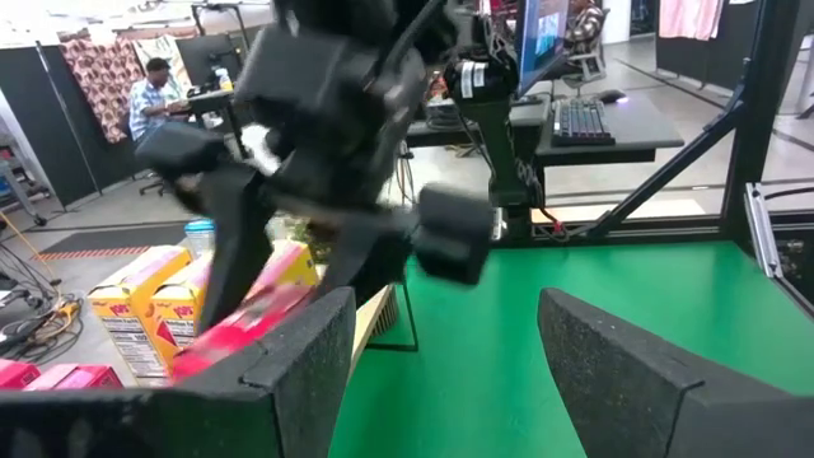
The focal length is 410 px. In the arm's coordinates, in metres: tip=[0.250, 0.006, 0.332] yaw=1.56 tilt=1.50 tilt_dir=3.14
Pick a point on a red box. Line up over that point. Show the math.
Red box: pixel (27, 369)
Going straight down, the gripper lands: below the image
Gap right in the image ≈ -0.254 m
Gap up in the image ≈ 0.098 m
Image right, in the arm's axes = (cos(yaw), sin(yaw)) = (cos(1.56), sin(1.56)) = (0.011, 1.000)
Image up, in the arm's axes = (-sin(yaw), cos(yaw)) = (-1.000, 0.011)
Move = gap right × image right + gap up × image up = -0.254 × (0.011, 1.000) + 0.098 × (-1.000, 0.011) = (-0.101, -0.253) m
Goal = tip + move = (0.250, 0.006) + (-0.101, -0.253) = (0.149, -0.247) m
Distance to move = √((-0.101)² + (-0.253)²) = 0.272 m
Lined up before moving (within 0.02 m)? 0.272 ≥ 0.02, so no
